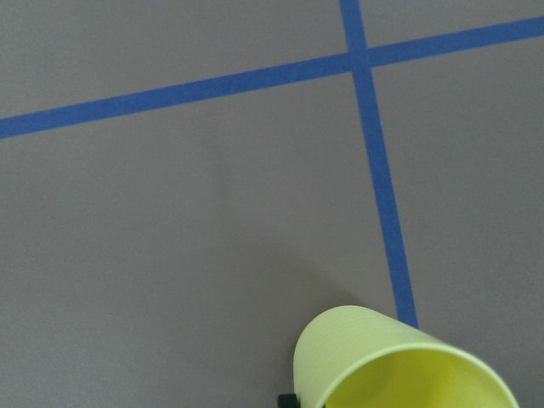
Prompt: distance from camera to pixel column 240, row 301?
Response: About 20.9 cm

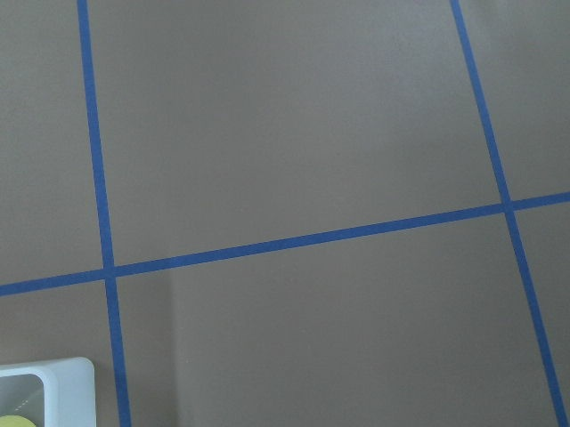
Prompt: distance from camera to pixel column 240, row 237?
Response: About 40.0 cm

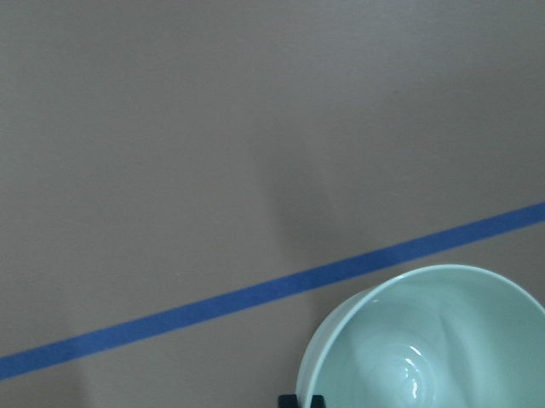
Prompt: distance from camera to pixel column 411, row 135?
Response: About 20.8 cm

